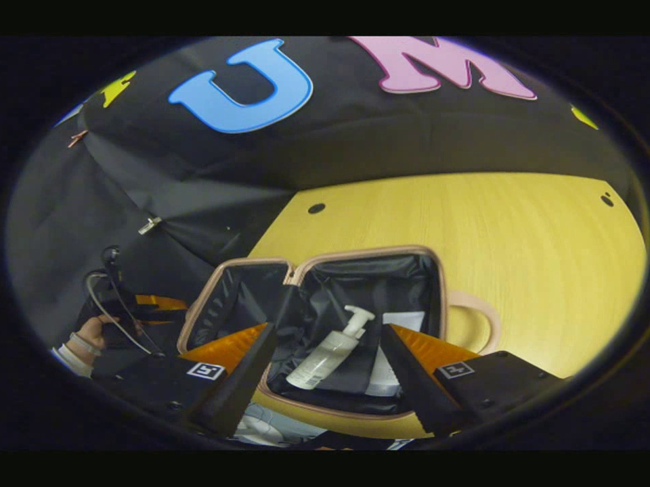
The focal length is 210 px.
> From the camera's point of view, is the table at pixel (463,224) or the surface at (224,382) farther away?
the table at pixel (463,224)
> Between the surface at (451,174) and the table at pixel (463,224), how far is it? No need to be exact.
215 mm
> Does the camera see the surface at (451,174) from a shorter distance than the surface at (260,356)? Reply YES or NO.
NO
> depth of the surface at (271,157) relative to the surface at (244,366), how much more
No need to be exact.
417 mm
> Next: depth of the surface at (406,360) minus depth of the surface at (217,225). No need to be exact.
-464 mm
